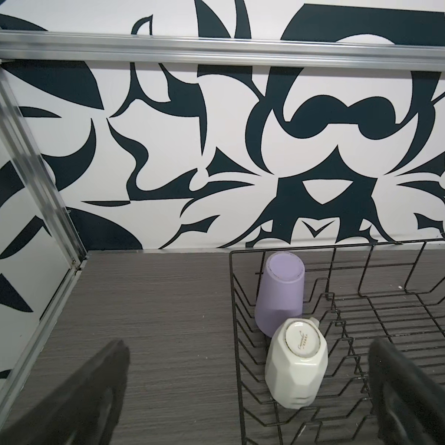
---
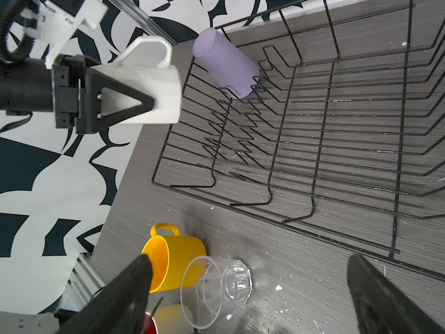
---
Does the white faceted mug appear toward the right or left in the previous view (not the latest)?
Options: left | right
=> right
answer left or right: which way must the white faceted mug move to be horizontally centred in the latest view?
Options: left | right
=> right
